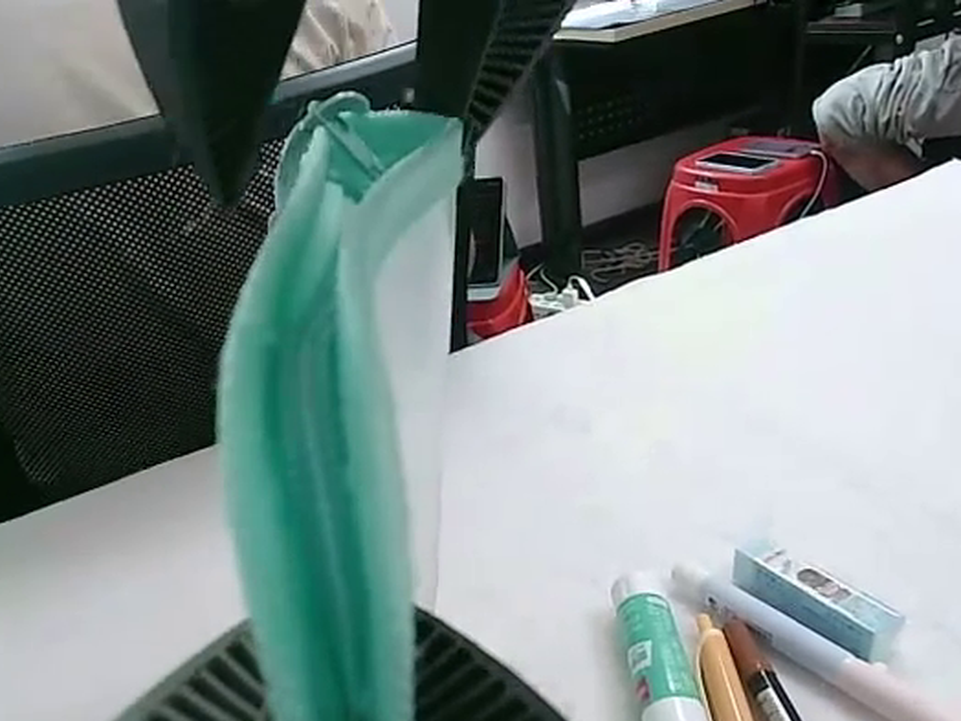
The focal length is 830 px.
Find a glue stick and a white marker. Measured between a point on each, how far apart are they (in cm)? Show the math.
Glue stick: at (661, 659), depth ≈ 27.3 cm
White marker: at (833, 663), depth ≈ 27.4 cm
Gap across the image ≈ 5.7 cm
Depth gap = 27.4 - 27.3 = 0.1 cm
Distance = √(gap across the image² + depth gap²) = √(5.7² + 0.1²) = 5.7 cm
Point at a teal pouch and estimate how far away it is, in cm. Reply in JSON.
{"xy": [332, 459], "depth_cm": 10.2}
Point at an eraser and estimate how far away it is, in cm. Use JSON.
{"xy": [815, 598], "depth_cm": 28.6}
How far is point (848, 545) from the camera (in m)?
0.321
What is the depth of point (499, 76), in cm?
15.7
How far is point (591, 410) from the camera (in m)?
0.436
